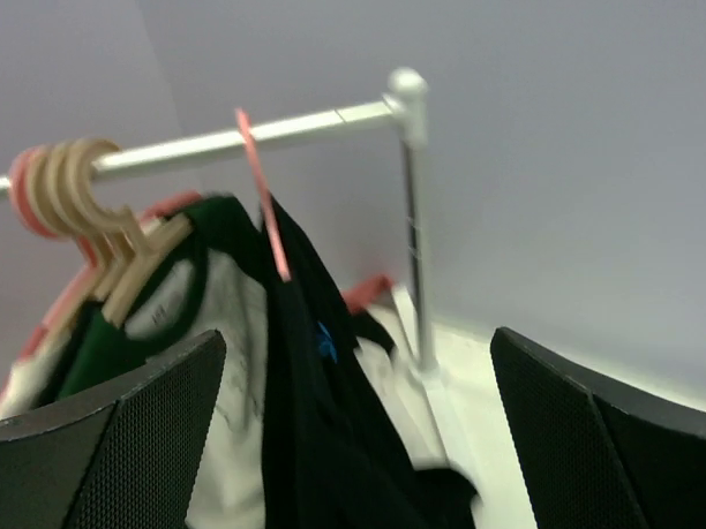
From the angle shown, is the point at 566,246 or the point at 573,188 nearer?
the point at 573,188

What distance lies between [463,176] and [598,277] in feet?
0.758

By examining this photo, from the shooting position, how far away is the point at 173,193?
34.97 inches

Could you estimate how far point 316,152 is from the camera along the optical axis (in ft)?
2.414

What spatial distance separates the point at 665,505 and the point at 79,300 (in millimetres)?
448

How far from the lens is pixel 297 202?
2.722ft

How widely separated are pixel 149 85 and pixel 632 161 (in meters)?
0.751

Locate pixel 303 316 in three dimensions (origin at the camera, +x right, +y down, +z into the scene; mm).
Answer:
(-41, 44, 381)

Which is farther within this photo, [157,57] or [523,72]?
[157,57]

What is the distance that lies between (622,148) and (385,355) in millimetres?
436

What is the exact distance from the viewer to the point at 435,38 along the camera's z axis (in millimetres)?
539

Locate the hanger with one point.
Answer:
(264, 198)

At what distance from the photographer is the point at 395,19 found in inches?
21.67

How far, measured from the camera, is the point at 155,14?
2.412 ft

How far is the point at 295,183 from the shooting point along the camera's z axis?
2.631 ft

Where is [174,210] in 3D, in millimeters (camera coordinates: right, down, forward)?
(-205, -62, 527)

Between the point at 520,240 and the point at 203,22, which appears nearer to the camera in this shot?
the point at 520,240

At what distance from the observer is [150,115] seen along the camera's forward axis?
80.5 centimetres
